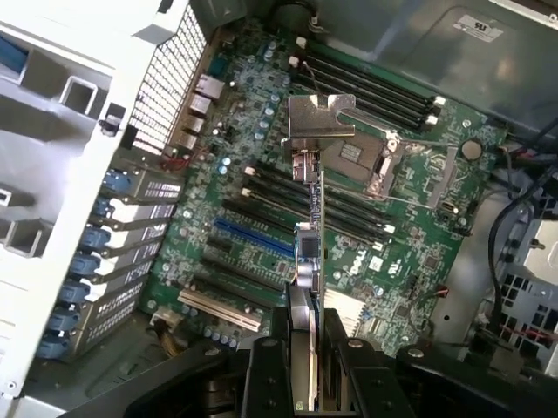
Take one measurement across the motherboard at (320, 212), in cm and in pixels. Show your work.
Actual size: about 28.5 cm
Opposite edges: (190, 164), (452, 262)
Size in the image = sqrt((452 - 190)^2 + (262 - 164)^2) = 280 px
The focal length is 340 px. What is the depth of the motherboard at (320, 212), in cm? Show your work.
Distance = focal length * actual size / size in the image = 340 * 28.5 / 280 = 34.6 cm
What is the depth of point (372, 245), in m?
0.33
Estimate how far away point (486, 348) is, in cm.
28.4
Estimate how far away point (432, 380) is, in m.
0.09
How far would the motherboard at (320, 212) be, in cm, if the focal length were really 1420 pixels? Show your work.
Distance = focal length * actual size / size in the image = 1420 * 28.5 / 280 = 144.5 cm
